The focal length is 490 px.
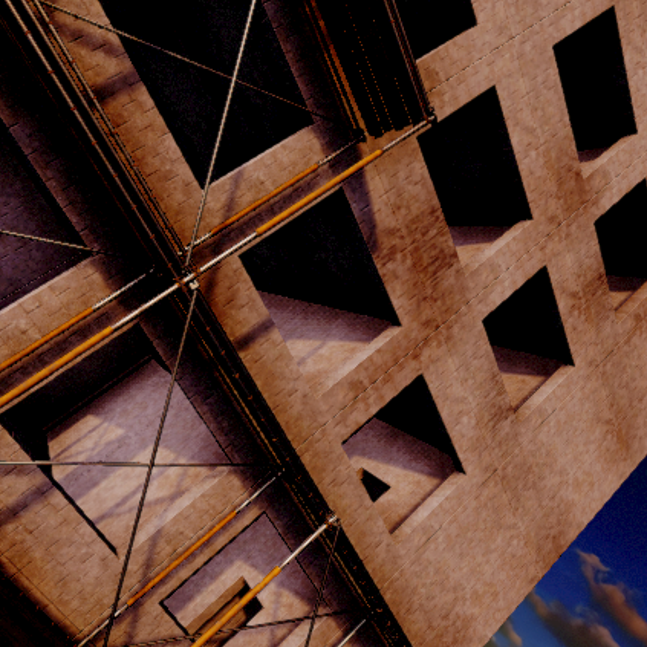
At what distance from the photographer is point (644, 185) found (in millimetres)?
13187

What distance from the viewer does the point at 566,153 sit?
37.0 feet

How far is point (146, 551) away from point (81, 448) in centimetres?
542

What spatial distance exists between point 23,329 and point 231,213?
131 inches

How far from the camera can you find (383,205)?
8768 millimetres

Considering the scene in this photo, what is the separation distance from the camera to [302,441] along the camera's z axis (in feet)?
28.3

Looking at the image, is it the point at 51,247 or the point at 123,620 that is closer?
the point at 123,620

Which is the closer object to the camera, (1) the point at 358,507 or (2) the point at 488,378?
(1) the point at 358,507

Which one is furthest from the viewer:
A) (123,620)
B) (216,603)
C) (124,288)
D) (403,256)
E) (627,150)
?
(627,150)

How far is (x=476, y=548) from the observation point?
38.8 ft

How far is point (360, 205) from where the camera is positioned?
8.50 meters

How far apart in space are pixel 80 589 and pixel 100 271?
15.4ft

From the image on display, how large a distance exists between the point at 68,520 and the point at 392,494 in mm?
7663

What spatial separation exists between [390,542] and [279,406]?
4.20 m

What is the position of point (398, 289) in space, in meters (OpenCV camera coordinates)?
(1.32, -0.62, 9.28)

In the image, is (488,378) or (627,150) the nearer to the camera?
(488,378)

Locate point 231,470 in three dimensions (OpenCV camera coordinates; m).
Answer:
(-1.54, 2.41, 7.93)

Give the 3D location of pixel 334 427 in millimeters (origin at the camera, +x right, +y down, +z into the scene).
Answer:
(143, 1874, 8968)

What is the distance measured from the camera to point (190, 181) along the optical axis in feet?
22.3

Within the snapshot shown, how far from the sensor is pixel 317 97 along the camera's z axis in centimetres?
771

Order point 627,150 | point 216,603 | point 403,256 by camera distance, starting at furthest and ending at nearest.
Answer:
1. point 627,150
2. point 216,603
3. point 403,256

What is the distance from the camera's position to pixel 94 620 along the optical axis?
23.1 ft

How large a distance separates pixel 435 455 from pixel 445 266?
516 cm
